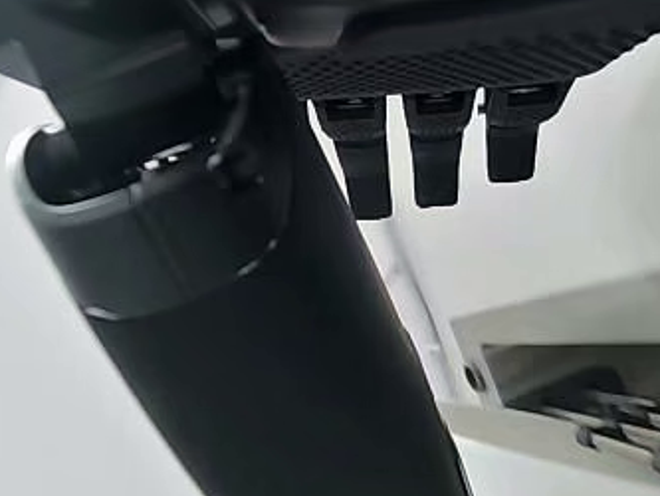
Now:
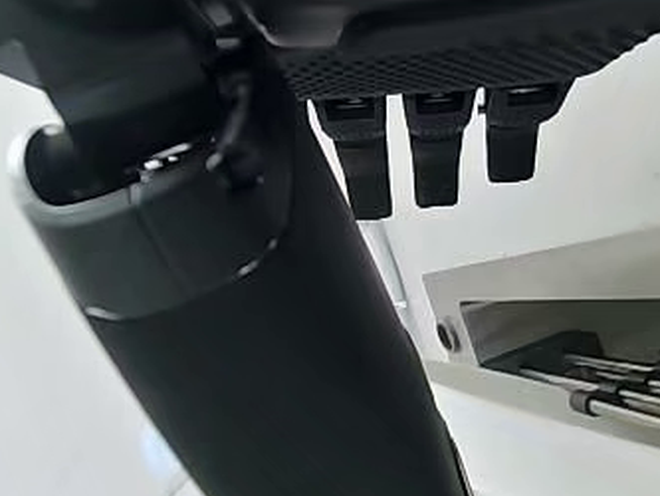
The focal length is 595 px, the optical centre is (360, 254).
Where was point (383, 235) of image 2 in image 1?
[411, 275]
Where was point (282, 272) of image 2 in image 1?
on the gripper
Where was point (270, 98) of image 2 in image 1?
on the gripper
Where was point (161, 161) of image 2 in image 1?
on the gripper
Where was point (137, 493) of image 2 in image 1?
out of view
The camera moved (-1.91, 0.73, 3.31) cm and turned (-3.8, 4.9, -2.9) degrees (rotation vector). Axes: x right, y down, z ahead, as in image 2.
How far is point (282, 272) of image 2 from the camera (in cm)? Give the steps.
Same point in image 1: it moves with the camera, so can't triangulate
Depth by eye: about 6.5 cm
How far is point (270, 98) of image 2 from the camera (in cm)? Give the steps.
Same point in image 1: it moves with the camera, so can't triangulate
Depth by eye: about 6.4 cm
